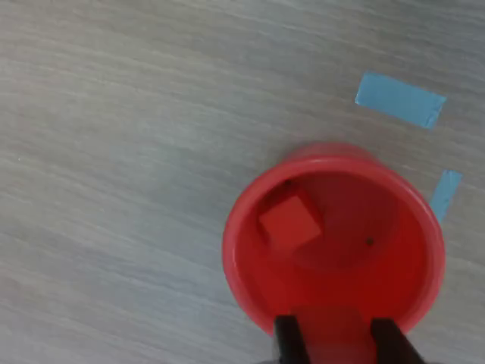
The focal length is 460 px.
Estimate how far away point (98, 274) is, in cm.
31.7
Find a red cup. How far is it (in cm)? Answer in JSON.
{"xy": [369, 257], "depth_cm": 26.7}
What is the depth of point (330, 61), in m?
0.249
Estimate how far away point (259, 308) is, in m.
0.220
